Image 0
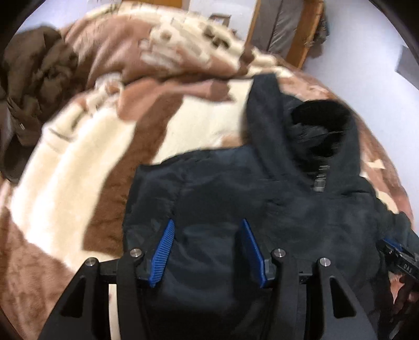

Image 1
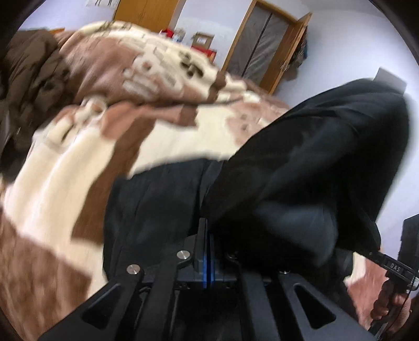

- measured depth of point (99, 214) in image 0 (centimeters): 15.7
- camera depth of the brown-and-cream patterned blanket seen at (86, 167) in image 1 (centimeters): 24.5
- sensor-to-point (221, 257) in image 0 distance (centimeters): 9.7
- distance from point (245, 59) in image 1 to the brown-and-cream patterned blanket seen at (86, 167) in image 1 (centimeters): 299.2
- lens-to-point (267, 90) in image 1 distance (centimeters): 201.2
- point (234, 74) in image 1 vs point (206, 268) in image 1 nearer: point (206, 268) in image 1
